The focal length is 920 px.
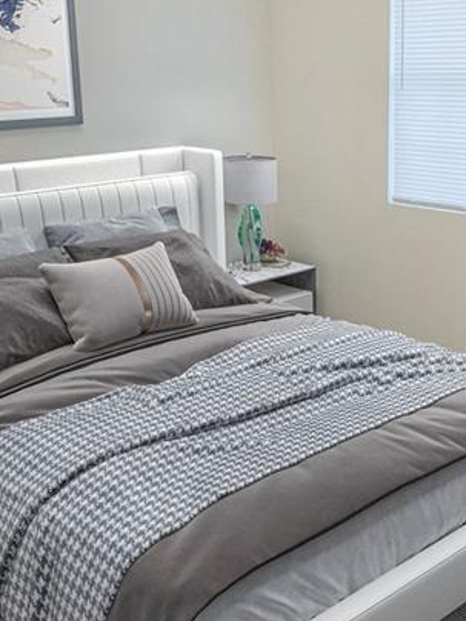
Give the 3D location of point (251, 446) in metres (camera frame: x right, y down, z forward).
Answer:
(0.05, 0.37, 2.50)

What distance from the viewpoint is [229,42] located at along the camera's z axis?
4770mm

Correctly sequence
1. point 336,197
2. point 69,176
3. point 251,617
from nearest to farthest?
point 251,617, point 69,176, point 336,197

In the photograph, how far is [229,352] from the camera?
319 centimetres

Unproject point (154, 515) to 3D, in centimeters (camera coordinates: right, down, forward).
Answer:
(-18, 49, 222)

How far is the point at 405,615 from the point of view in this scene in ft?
7.72

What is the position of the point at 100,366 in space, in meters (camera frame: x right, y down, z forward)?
(-0.44, 0.19, 3.13)

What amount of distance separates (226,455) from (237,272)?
230cm

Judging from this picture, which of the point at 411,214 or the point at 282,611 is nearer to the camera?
the point at 282,611

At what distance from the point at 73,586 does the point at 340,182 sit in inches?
120

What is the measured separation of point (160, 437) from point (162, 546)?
47cm

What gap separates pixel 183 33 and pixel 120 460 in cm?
276

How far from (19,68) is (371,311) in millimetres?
2091

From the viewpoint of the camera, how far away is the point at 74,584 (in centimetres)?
220

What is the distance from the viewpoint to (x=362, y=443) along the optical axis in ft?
8.21

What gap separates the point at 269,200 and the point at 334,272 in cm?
59

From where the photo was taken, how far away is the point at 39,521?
2.35m

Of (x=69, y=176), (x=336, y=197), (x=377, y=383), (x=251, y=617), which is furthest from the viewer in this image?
(x=336, y=197)

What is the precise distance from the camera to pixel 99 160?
165 inches

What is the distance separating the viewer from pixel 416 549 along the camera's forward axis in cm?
245

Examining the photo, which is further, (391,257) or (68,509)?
(391,257)

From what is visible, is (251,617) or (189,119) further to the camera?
(189,119)

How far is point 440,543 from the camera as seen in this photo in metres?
2.49
